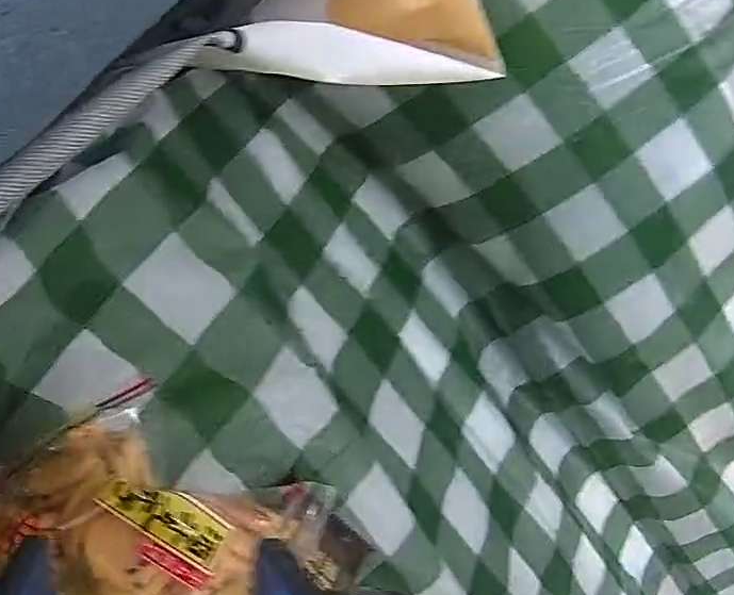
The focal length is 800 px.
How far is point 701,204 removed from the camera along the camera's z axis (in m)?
0.397

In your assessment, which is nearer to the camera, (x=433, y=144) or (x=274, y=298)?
(x=274, y=298)

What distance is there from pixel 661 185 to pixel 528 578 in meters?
0.217

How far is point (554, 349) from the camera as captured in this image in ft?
1.509

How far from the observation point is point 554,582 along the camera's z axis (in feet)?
1.414

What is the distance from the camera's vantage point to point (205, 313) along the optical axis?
28.8 centimetres

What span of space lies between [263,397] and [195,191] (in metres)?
0.086

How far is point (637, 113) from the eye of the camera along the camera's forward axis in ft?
1.214

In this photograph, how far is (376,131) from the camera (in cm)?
40.9

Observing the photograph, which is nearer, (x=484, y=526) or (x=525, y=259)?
(x=484, y=526)

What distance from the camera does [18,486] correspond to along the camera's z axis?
18.3 centimetres

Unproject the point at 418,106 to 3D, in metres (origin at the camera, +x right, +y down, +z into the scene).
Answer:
(0.028, -0.094, 0.390)

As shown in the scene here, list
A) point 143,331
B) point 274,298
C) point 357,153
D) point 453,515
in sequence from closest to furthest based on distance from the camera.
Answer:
point 143,331, point 274,298, point 453,515, point 357,153

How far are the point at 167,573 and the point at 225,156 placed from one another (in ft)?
0.678

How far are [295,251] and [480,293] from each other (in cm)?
14.0

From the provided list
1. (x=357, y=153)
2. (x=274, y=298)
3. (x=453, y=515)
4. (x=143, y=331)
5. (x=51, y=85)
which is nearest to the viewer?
(x=51, y=85)

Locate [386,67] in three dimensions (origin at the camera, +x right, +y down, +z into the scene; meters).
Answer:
(0.009, -0.080, 0.272)

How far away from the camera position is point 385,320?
0.398 meters

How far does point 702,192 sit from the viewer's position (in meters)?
0.393

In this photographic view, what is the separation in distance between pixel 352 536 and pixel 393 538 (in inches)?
1.14

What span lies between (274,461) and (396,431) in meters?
0.093

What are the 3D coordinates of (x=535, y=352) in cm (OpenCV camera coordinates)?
(10.1, 3.1, 46.7)
